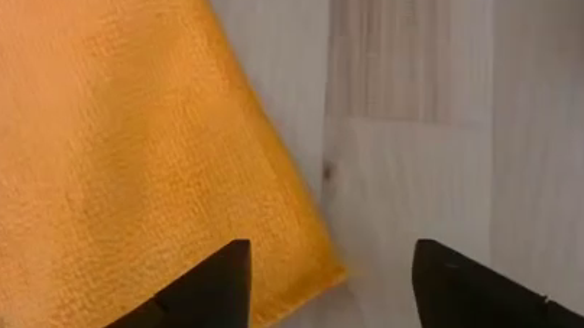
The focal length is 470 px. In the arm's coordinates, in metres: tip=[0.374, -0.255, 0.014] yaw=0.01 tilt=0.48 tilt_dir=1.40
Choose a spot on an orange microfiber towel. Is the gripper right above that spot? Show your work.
Orange microfiber towel: pixel (55, 156)
Going straight down, the gripper lands at: (323, 263)
Gap right in the image: about -0.068 m
Gap up in the image: about 0.028 m
Image right, in the arm's axes = (cos(yaw), sin(yaw)) = (cos(0.01), sin(0.01)) = (1.000, 0.010)
Image up, in the arm's axes = (-sin(yaw), cos(yaw)) = (-0.010, 1.000)
Move = gap right * image right + gap up * image up = -0.068 * (1.000, 0.010) + 0.028 * (-0.010, 1.000) = (-0.068, 0.027) m
Goal = tip + move = (0.374, -0.255) + (-0.068, 0.027) = (0.306, -0.228) m
Length of the move = sqrt((-0.068)^2 + 0.027^2) = 0.073 m
Lined up (within 0.02 m)? 0.073 >= 0.02, so no
